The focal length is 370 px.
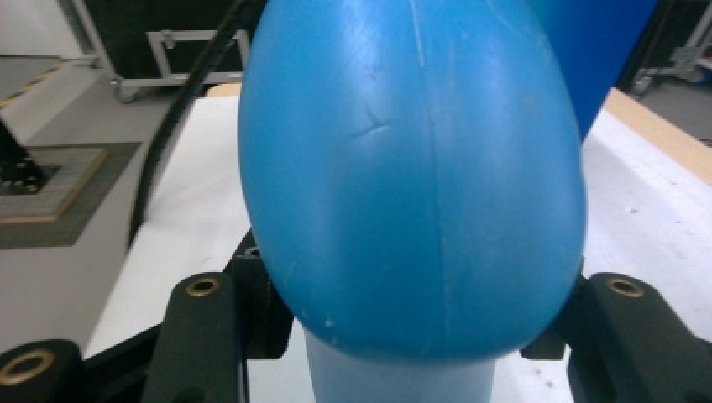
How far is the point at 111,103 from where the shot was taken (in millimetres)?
1820

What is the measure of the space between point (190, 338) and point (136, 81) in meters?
2.013

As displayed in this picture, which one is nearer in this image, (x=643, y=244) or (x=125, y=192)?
(x=643, y=244)

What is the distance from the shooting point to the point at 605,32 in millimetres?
257

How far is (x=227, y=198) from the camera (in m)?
0.320

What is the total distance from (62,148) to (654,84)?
302.5 cm

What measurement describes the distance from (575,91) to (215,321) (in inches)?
12.60

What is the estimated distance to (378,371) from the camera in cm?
6.3

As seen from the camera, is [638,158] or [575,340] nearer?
[575,340]

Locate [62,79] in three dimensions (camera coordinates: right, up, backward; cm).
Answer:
(-163.7, 68.0, -202.8)

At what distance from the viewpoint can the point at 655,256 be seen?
10.63 inches

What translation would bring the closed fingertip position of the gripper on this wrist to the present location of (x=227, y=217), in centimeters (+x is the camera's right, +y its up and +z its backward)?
(-11.5, -0.7, -19.0)

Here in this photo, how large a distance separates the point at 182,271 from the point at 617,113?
0.535 meters

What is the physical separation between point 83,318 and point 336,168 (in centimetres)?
115.5

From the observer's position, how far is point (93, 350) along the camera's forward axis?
0.216 meters

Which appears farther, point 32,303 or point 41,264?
point 41,264

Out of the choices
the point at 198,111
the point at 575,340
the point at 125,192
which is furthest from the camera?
the point at 125,192

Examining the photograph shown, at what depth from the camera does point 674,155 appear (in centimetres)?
40.1

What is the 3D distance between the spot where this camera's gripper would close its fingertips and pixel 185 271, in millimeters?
202

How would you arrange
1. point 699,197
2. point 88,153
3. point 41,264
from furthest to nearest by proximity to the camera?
point 88,153 > point 41,264 > point 699,197

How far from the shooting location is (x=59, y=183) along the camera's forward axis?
1.306 metres

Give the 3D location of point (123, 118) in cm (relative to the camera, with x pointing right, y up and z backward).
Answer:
(-108.9, 38.9, -170.3)

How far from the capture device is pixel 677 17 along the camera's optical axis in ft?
5.885

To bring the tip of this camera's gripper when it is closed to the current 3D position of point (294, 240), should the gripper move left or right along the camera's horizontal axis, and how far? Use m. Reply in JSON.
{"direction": "left", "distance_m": 0.018}

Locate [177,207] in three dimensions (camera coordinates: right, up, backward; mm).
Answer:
(-153, -5, -312)

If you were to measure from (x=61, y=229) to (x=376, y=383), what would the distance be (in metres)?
1.446

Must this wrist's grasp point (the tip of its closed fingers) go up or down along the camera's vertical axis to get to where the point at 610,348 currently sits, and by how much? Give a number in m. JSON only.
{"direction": "down", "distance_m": 0.017}
